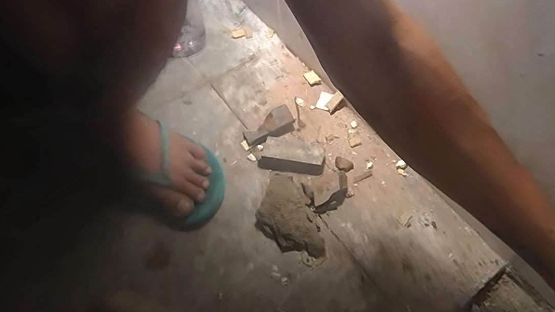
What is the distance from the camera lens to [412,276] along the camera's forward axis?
386 millimetres

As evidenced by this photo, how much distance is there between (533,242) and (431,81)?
147 millimetres

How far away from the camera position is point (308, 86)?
22.33 inches

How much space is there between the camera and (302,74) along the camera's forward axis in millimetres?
585

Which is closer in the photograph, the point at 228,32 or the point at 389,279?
the point at 389,279

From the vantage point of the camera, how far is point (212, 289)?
0.401 metres

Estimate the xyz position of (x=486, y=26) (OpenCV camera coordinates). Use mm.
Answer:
(172, -106, 262)

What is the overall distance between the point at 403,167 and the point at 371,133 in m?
0.075

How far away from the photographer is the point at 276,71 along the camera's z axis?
60.0 cm

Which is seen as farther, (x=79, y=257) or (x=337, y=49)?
(x=79, y=257)

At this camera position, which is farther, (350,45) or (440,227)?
(440,227)

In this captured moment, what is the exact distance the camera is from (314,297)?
38.1cm

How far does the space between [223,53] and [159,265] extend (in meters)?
0.397

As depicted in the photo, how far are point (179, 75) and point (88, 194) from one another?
9.85 inches

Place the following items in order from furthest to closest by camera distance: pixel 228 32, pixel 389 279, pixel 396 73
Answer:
1. pixel 228 32
2. pixel 389 279
3. pixel 396 73

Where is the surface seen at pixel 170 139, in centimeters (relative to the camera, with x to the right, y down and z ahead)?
(-15.2, -2.4, 48.9)

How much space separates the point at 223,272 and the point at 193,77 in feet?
1.185

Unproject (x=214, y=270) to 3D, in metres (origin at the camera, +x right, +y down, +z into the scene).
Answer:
(-0.077, 0.139, 0.414)

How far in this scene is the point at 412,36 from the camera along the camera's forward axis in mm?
240

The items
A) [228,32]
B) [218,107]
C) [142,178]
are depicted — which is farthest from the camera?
[228,32]

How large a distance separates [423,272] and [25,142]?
0.571m

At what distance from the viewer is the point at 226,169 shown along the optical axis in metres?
0.492

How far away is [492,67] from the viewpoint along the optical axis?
0.899 ft
